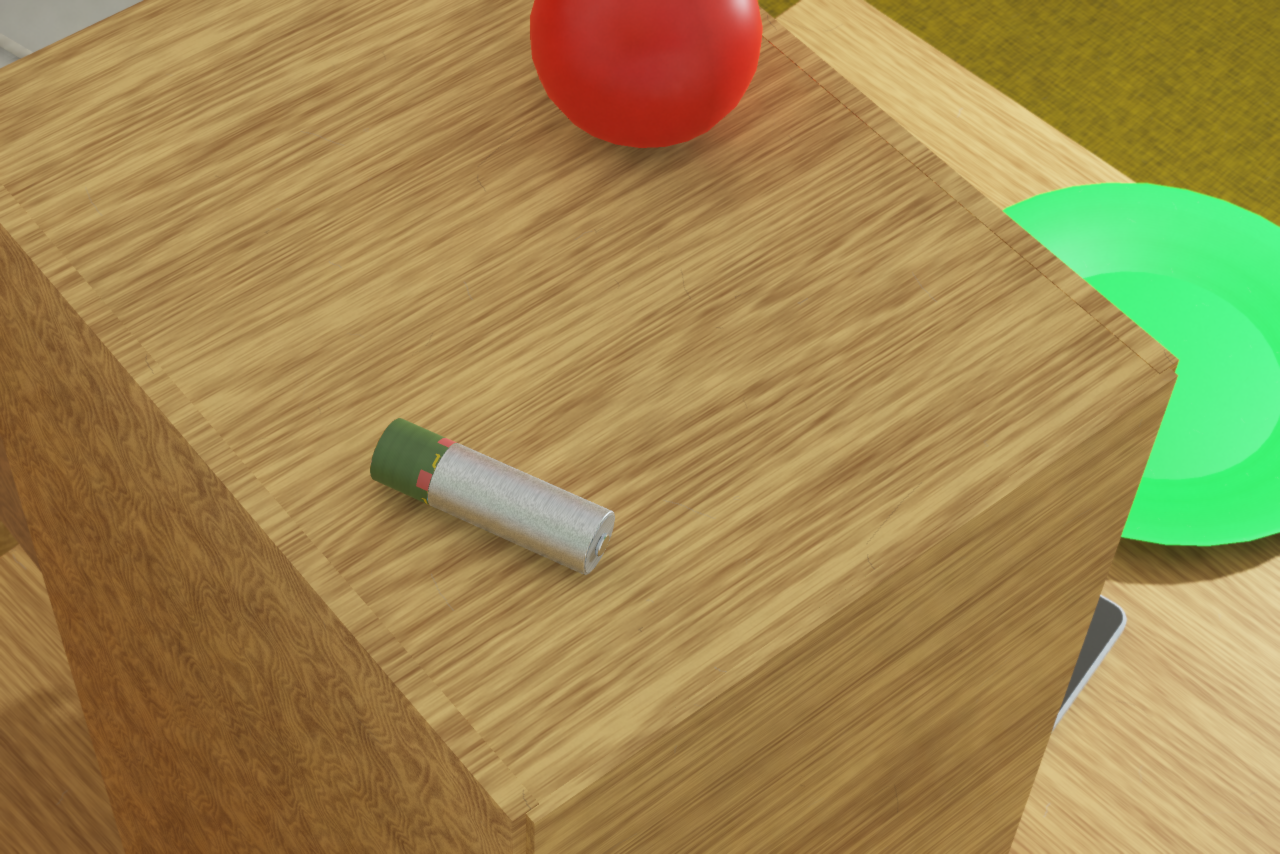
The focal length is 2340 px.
Query: Depth estimate for the battery located at (x=492, y=495), please.
Result: About 0.613 m.
Query: What is the distance between the camera and the spot at (x=1196, y=258)?
Result: About 1.343 m.
Query: Given the spot at (x=733, y=20) and the spot at (x=1167, y=421), return the one closer to the camera.
Result: The spot at (x=733, y=20).
Query: what's the real distance the spot at (x=1196, y=258) to the battery located at (x=492, y=495)
Result: About 0.821 m.
Query: Looking at this photo, is the spot at (x=1124, y=199) or the spot at (x=1008, y=662) farther from where the picture was taken?
Result: The spot at (x=1124, y=199).
Query: What is the depth value of the spot at (x=699, y=51)?
Result: About 0.670 m.
